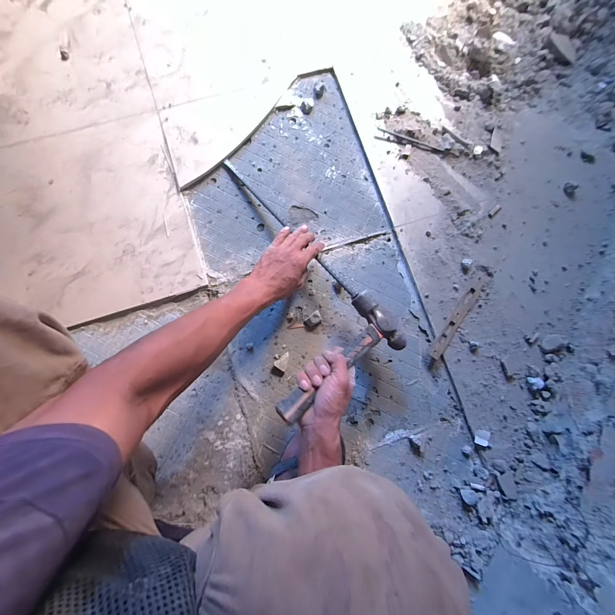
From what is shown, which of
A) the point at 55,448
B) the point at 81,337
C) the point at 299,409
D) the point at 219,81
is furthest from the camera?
the point at 219,81

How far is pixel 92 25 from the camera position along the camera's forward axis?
2.046 ft

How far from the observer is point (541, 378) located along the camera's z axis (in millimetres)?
555

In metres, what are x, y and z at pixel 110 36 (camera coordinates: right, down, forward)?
(-0.422, -0.582, 0.621)

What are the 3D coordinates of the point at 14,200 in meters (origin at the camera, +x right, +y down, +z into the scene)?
(-0.567, -0.208, 0.560)

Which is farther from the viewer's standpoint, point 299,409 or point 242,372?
point 242,372

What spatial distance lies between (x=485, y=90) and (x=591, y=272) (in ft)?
1.48

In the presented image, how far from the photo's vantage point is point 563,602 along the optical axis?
1.294ft

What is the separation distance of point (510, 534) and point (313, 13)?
112.4cm

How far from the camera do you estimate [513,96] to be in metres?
0.67

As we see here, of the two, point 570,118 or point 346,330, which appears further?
point 570,118

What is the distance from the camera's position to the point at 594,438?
0.47 meters

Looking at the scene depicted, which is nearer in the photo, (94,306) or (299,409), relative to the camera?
(299,409)

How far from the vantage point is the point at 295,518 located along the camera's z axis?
0.507ft

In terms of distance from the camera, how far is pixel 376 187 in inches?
24.19

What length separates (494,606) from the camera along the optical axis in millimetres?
467

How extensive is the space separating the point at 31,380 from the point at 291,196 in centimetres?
51.3

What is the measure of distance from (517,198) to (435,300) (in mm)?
292

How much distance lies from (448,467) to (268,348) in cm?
40.8

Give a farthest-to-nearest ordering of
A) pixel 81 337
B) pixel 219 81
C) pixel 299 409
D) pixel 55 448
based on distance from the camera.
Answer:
pixel 219 81
pixel 81 337
pixel 299 409
pixel 55 448

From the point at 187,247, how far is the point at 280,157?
0.27 metres

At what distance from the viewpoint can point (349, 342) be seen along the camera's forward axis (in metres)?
0.56

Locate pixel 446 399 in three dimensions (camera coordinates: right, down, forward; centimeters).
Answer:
(27.0, 17.8, 56.3)
